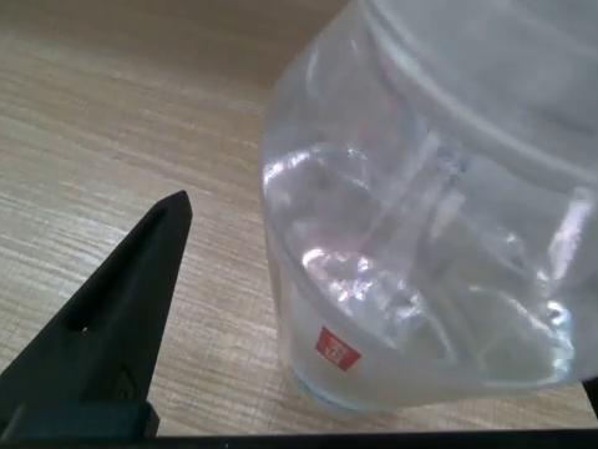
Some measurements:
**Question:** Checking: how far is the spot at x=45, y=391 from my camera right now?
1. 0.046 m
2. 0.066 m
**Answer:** 2

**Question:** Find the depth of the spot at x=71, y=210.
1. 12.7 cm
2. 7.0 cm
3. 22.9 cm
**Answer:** 3

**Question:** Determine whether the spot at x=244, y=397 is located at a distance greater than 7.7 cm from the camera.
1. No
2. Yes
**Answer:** 2

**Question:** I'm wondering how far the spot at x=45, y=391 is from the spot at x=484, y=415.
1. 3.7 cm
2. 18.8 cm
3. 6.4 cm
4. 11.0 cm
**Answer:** 2

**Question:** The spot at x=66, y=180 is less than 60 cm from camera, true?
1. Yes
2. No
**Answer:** 1

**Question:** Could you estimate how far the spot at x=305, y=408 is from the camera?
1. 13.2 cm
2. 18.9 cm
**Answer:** 2

